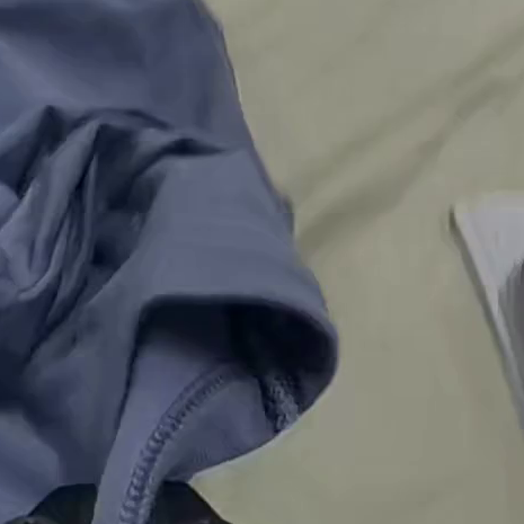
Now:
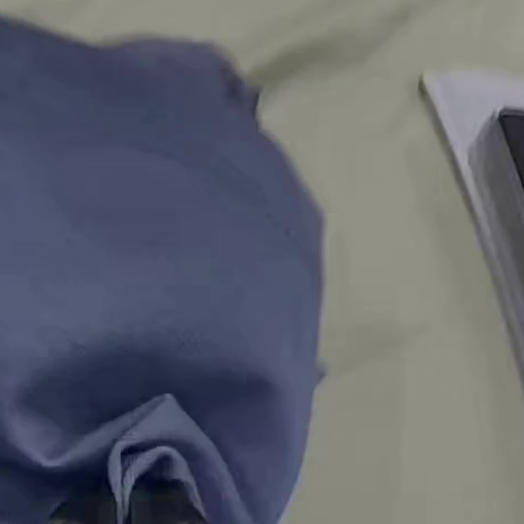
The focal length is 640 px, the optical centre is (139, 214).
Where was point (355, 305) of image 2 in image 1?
[393, 468]
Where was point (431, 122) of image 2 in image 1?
[461, 259]
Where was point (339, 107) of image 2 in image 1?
[376, 261]
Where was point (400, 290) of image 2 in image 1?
[435, 447]
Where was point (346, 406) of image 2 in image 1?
out of view
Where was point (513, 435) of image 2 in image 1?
out of view
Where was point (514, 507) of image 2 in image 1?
out of view
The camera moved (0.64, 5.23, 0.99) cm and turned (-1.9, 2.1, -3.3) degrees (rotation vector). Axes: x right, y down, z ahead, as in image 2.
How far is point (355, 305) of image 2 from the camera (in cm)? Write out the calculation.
Match in image 1: (393, 468)
Lens distortion: too large to triangulate
Depth ~ 17.9 cm
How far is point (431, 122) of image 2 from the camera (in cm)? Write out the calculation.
Match in image 1: (461, 259)
Lens distortion: too large to triangulate
Depth ~ 22.2 cm
